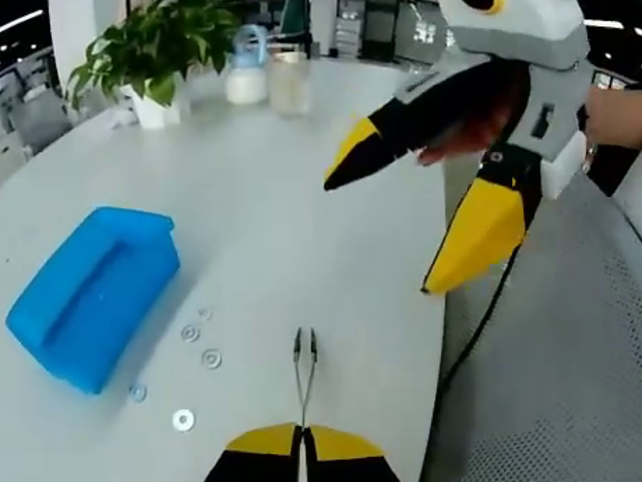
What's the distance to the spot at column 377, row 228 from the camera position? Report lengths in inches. 12.8 inches
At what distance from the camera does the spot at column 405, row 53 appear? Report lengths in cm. 530.8 centimeters
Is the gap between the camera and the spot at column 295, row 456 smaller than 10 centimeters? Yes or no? yes
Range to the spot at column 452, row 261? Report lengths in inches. 3.9 inches
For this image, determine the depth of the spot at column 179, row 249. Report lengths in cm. 28.7 centimeters
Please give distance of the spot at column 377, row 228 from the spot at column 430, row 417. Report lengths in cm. 20.5 centimeters
